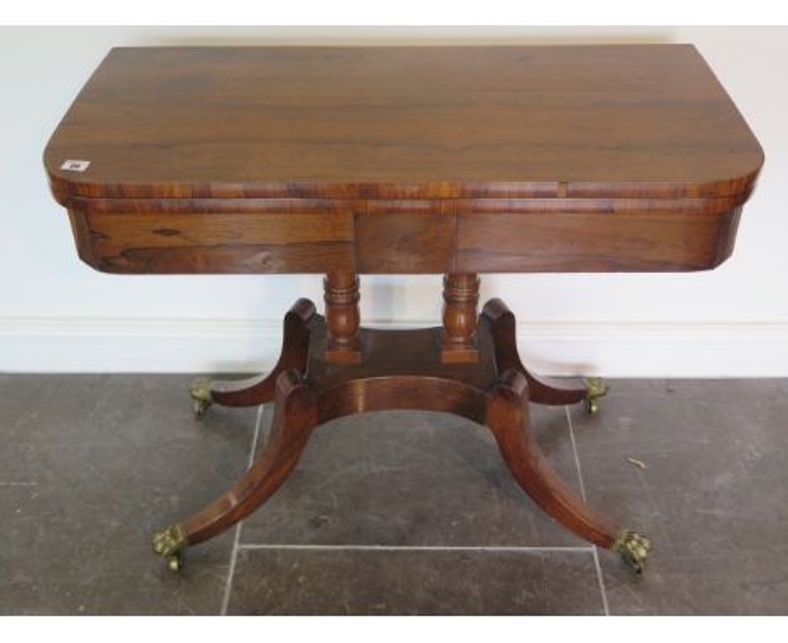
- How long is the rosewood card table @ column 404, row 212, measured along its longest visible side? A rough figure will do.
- 0.9 meters
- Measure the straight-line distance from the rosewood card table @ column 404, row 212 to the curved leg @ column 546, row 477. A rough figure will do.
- 0.6 meters
